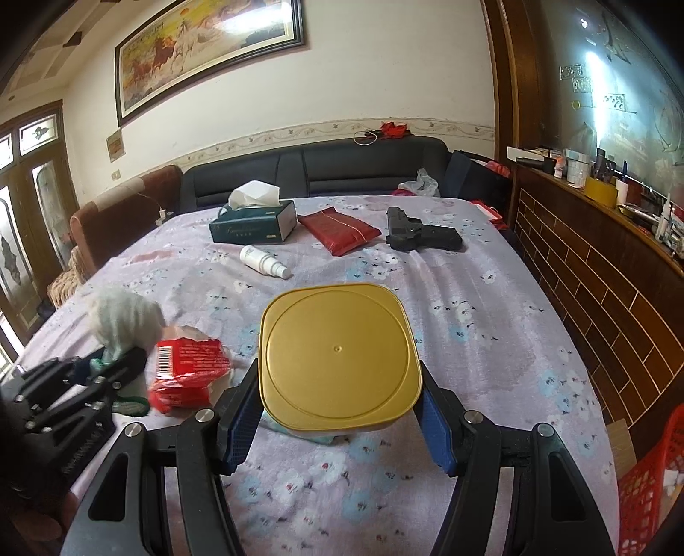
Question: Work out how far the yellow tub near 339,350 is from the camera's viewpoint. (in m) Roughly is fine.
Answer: 0.10

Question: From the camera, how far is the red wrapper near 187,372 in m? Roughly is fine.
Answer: 0.18

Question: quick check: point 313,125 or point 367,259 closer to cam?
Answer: point 367,259

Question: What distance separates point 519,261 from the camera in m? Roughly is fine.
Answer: 0.32

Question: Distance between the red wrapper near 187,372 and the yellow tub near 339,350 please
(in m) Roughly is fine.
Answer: 0.15

